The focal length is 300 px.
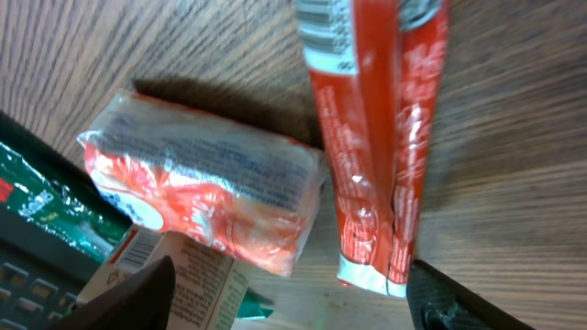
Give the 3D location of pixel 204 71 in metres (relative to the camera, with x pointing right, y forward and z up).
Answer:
(-0.025, 0.087, 0.027)

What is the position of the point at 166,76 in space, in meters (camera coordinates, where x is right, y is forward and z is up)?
(-0.040, 0.095, 0.028)

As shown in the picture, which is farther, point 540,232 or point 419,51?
point 540,232

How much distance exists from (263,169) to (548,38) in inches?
2.58

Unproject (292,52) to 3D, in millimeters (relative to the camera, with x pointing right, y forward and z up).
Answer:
(0, 73, 28)

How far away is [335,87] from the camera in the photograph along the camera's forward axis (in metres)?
0.061

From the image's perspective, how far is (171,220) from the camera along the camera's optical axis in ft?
0.349

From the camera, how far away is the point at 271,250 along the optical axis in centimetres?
9.5

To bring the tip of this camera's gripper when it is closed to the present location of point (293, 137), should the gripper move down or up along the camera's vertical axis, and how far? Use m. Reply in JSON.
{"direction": "up", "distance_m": 0.043}

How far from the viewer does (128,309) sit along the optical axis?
0.225 ft

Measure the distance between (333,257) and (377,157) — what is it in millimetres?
91

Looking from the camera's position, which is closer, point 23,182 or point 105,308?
point 105,308

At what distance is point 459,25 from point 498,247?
0.080 metres

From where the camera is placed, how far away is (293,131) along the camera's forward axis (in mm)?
93

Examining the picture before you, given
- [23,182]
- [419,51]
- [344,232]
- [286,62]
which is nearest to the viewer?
[419,51]

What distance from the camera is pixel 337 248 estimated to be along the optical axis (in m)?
0.140

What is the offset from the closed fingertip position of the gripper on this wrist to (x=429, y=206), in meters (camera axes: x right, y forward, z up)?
(0.046, 0.002, 0.021)

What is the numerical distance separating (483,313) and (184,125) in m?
0.088

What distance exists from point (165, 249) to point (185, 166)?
0.058m

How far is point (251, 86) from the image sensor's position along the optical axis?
8.6cm

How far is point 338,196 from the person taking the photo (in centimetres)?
8.6

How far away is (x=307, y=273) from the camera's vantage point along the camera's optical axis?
17.6 centimetres

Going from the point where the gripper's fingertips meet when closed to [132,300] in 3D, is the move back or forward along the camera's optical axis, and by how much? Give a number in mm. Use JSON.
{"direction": "back", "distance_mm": 25}

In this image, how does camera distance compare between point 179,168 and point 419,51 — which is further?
point 179,168

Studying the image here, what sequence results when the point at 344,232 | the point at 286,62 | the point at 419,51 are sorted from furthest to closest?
the point at 344,232, the point at 286,62, the point at 419,51

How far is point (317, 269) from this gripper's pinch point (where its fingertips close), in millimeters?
76

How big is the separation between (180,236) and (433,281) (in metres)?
0.098
